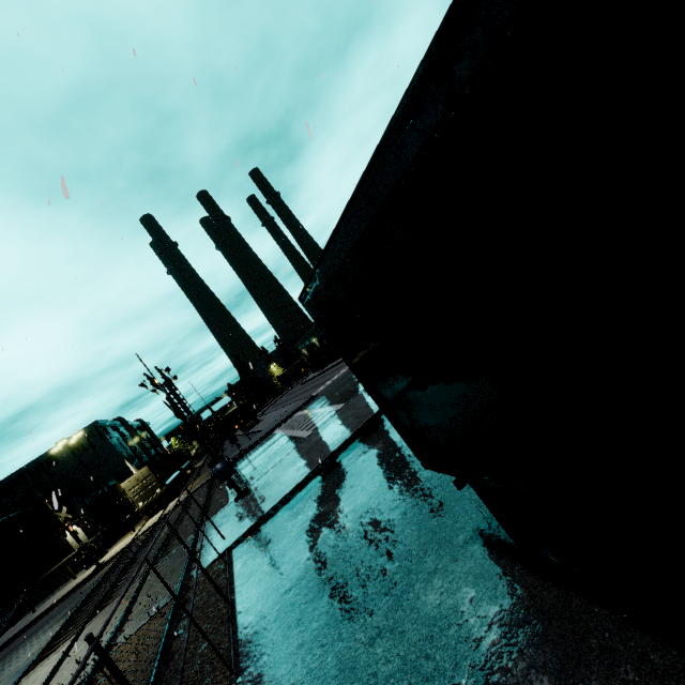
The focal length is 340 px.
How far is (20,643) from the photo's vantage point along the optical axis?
769 inches

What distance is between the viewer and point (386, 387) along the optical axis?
4043 mm

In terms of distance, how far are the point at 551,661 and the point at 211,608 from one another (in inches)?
260

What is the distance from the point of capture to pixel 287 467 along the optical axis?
526 inches

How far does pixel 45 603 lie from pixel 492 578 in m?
38.2

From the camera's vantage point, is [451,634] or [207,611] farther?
[207,611]

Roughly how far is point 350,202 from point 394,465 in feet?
23.4

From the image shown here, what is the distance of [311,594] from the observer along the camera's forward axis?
220 inches

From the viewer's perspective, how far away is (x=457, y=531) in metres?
4.95

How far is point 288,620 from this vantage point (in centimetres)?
515

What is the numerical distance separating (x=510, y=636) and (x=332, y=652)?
86.8 inches

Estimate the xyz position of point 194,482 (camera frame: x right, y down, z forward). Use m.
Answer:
(-14.49, 13.65, 33.47)

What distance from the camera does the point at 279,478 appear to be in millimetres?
12492

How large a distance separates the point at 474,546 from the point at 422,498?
1.81 m

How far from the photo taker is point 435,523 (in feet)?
17.8

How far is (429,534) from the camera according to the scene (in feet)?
17.3

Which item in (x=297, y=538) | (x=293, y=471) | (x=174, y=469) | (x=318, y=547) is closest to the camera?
(x=318, y=547)

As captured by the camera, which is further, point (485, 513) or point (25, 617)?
point (25, 617)

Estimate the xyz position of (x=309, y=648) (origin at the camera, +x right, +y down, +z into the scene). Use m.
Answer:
(-0.42, 3.94, 4.42)

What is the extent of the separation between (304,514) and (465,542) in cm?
529

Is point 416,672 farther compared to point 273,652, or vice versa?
point 273,652

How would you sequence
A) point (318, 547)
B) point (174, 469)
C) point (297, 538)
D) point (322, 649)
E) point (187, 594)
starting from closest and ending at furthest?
point (322, 649) < point (318, 547) < point (297, 538) < point (187, 594) < point (174, 469)

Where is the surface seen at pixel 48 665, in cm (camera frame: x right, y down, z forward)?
(-937, 1029, 1092)
